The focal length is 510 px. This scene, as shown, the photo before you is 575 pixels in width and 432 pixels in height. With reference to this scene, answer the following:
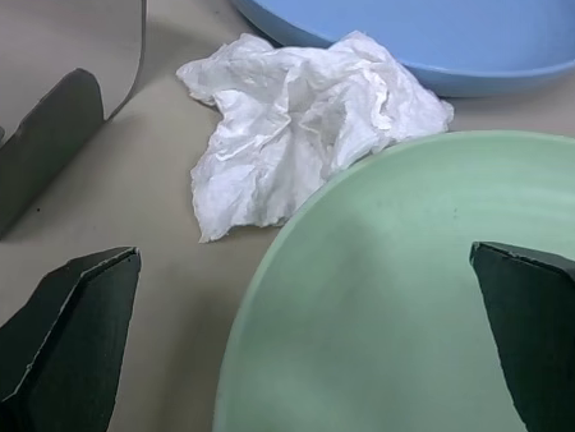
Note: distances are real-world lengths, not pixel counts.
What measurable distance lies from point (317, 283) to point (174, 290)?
3.7 cm

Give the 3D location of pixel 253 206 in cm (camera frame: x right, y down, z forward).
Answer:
(-1.0, -0.3, 14.2)

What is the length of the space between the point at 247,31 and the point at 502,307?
0.153m

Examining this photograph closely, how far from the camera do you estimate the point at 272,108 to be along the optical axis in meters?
0.154

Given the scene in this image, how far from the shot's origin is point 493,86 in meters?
0.190

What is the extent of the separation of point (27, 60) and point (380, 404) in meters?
0.155

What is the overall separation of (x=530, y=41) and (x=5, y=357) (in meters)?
0.246

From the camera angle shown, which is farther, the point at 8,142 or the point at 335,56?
the point at 335,56

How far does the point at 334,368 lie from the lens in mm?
123

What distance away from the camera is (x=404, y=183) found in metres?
0.145

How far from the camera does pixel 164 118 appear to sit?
0.539 ft

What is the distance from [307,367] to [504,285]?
48mm

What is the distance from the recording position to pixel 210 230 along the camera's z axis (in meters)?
0.140

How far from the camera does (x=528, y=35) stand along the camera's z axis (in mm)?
239

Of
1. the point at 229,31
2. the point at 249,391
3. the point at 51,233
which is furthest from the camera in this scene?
the point at 229,31

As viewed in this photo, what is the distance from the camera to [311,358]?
121 millimetres

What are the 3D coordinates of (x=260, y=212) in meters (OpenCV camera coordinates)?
(-0.008, -0.001, 0.144)

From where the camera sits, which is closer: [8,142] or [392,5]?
[8,142]

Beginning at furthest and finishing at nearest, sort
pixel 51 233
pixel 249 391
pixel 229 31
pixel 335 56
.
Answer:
pixel 229 31 → pixel 335 56 → pixel 51 233 → pixel 249 391

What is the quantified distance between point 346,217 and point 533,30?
6.71 inches

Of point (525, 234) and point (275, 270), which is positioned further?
point (525, 234)

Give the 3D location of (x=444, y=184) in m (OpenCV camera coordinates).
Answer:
(0.046, -0.009, 0.153)

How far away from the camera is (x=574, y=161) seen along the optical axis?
6.31 inches
